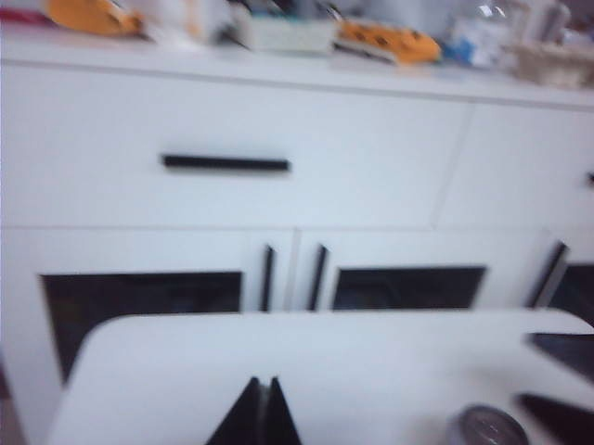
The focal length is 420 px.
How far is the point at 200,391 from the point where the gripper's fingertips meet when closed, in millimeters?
417

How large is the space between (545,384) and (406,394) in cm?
19.1

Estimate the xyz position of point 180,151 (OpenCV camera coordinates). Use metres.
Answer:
(-0.144, -0.084, 0.490)

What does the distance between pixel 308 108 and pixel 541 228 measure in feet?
1.392

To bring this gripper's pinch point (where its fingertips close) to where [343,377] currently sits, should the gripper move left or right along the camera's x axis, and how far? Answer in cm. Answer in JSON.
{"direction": "right", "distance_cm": 5.6}

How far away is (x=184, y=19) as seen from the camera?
1.557ft

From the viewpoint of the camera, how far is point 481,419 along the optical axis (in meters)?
0.348

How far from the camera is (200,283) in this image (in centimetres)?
59.2

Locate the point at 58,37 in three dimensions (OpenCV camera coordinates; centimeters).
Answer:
(-26.1, -19.8, 44.8)

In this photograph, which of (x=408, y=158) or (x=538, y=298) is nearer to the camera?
(x=408, y=158)

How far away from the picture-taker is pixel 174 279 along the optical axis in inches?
22.82

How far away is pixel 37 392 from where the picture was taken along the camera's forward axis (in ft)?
2.081

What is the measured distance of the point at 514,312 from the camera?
26.06 inches

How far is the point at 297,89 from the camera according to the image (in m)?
0.478

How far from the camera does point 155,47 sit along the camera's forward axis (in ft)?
1.517

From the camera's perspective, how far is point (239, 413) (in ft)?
0.270

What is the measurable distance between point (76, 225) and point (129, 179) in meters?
0.091

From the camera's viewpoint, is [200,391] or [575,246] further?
[575,246]

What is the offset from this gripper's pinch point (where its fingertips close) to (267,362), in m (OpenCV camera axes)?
(-0.036, 0.132, 0.424)

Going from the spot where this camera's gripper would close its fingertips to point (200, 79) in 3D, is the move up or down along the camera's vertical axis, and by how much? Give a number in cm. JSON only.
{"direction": "up", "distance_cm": 19.3}

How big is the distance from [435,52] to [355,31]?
116 millimetres

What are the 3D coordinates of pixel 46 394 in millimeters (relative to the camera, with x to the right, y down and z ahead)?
(-391, 259, 640)

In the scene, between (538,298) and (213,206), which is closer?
(213,206)

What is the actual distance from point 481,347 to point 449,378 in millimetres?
88

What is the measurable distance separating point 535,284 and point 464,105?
1.225 ft
